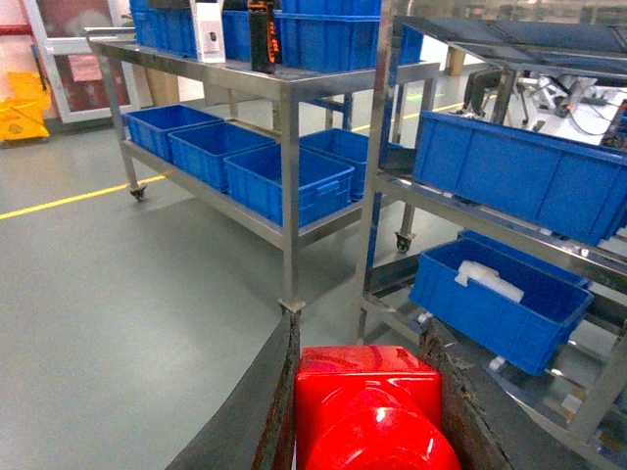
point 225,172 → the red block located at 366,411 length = 161.7 cm
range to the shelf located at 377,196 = 109.1 cm
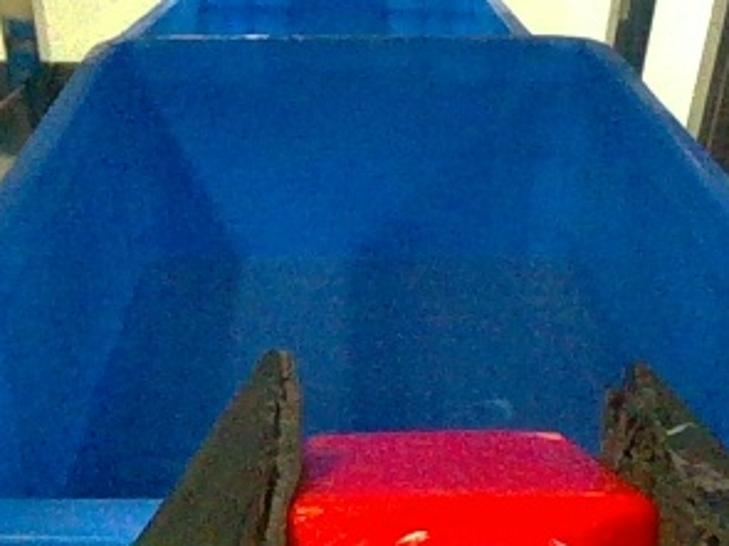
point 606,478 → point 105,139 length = 51.7 cm
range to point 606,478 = 8.5 cm
